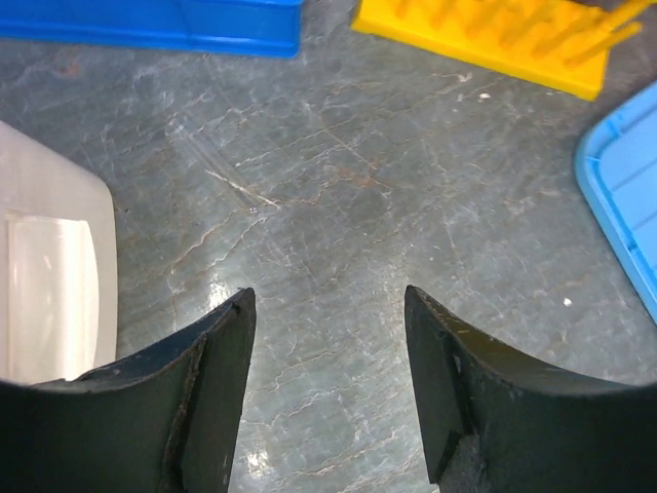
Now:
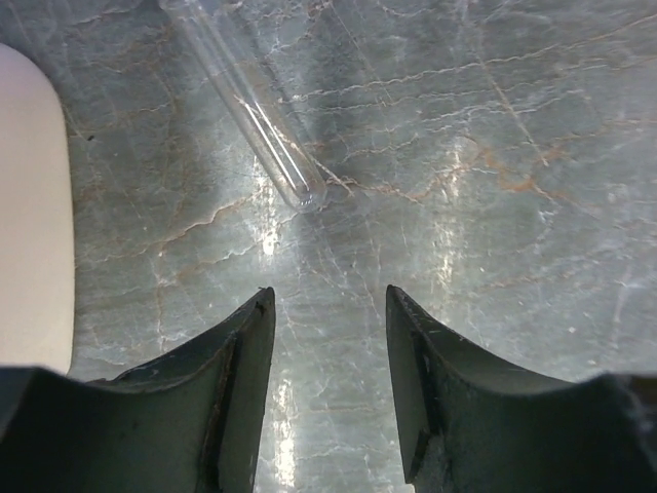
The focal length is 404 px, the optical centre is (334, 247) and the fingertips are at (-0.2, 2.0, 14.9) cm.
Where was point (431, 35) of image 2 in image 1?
[297, 122]
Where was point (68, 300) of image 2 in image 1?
[113, 323]
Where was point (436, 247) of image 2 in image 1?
[335, 227]
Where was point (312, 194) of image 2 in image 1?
[257, 213]
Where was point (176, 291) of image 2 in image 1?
[184, 296]
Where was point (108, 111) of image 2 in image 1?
[137, 193]
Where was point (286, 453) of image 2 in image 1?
[281, 411]
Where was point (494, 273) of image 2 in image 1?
[372, 234]
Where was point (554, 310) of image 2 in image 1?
[416, 248]
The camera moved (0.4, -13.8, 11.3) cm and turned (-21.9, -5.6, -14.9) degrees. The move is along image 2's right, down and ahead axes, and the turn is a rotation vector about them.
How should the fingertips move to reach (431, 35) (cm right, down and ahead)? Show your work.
Same point in image 1: (297, 122)
Lens distortion: small
Corrected for the turn = (297, 122) rotated by (21.9, 5.6, 14.9) degrees = (397, -81)
Disparity in y = -81 - 35 = -116 px
Pixels from centre = -81 - 247 = -328 px
Depth = (focal length · move down - pixels from centre · move ahead) / disparity = (404 · (-13.8) - (-328) · 11.3) / (-116) = (-5575.2 - (-3706.4)) / (-116) = -1868.8 / (-116) = 16.1 cm
Right of the camera ≈ 3.9 cm
Down from the camera ≈ -8.6 cm
Offset = (right, down, depth) - fingertips = (3.9, -8.6, 16.1) - (-0.2, 2.0, 14.9) = (4.1, -10.6, 1.2) cm
Between the fingers? no
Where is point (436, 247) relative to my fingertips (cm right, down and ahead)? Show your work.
Same point in image 1: (335, 227)
Lens distortion: small
Corrected for the turn = (335, 227) rotated by (21.9, 5.6, 14.9) degrees = (404, 69)
Disparity in y = 69 - 247 = -178 px
Pixels from centre = 69 - 247 = -178 px
Depth = (focal length · move down - pixels from centre · move ahead) / disparity = (404 · (-13.8) - (-178) · 11.3) / (-178) = (-5575.2 - (-2011.4)) / (-178) = -3563.8 / (-178) = 20.0 cm
Right of the camera = (x - centre x) · depth / focal length = (436 - 334) · 20.0 / 404 = 5.0 cm
Down from the camera = (y - centre y) · depth / focal length = (247 - 247) · 20.0 / 404 = 0.0 cm
Offset = (right, down, depth) - fingertips = (5.0, 0.0, 20.0) - (-0.2, 2.0, 14.9) = (5.2, -2.0, 5.1) cm
Between the fingers? no
